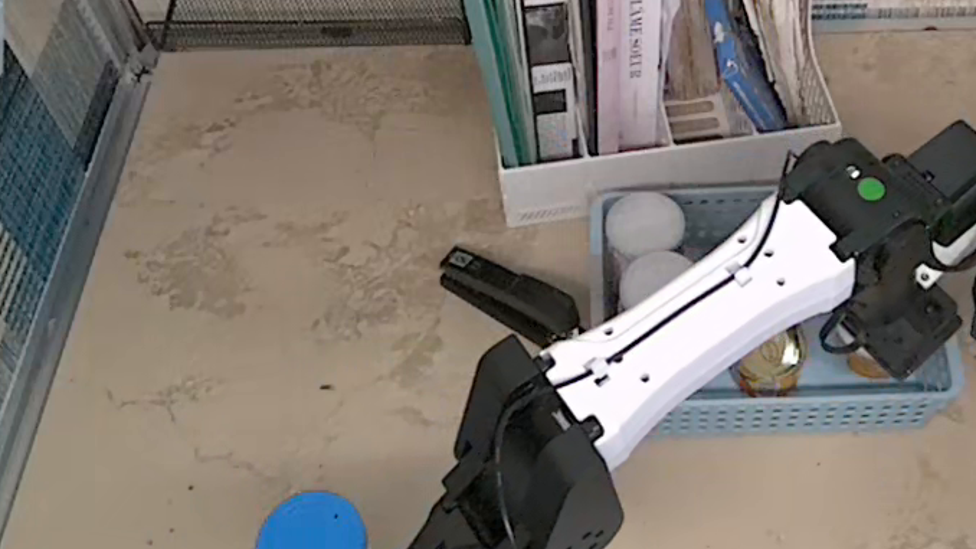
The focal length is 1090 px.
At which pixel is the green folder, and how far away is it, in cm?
(495, 3), 86.7 cm
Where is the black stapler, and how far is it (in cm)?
(529, 304), 96.1 cm
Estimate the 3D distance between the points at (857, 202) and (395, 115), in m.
0.653
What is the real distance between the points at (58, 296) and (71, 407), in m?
0.159
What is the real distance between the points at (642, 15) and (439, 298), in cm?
32.5
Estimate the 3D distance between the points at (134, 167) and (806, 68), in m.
0.691
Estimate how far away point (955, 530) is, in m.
0.880
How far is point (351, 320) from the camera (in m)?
1.008
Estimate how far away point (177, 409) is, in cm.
95.2
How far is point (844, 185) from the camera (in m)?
0.639
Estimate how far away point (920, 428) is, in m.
0.927
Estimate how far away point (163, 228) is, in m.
1.080
